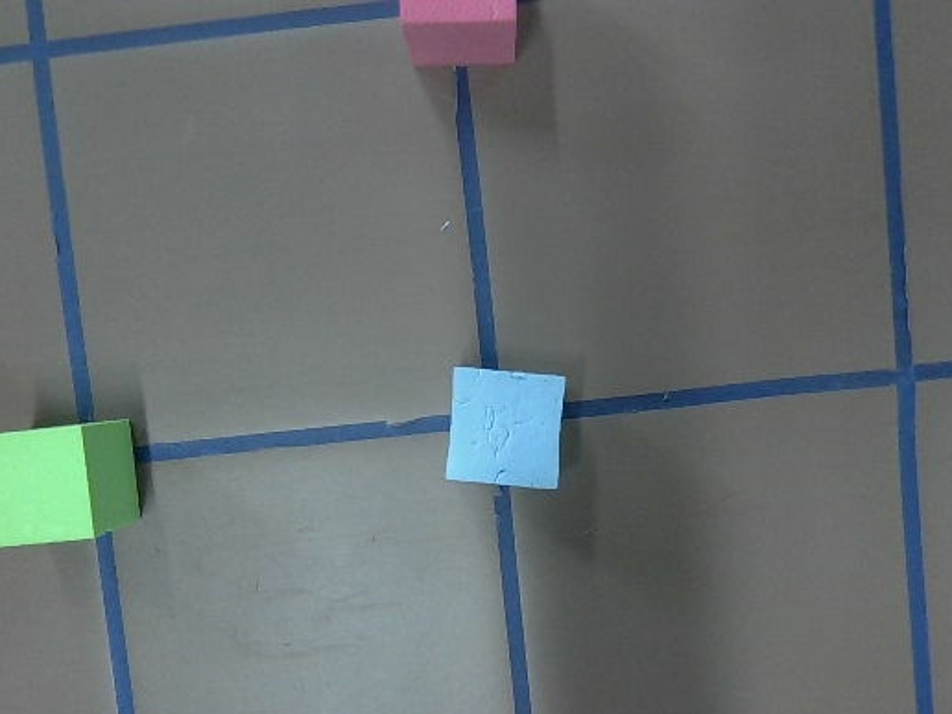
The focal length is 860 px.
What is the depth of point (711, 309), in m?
0.490
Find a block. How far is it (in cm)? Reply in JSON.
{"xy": [50, 484], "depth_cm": 44.9}
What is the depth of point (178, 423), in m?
0.501
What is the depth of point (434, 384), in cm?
49.7
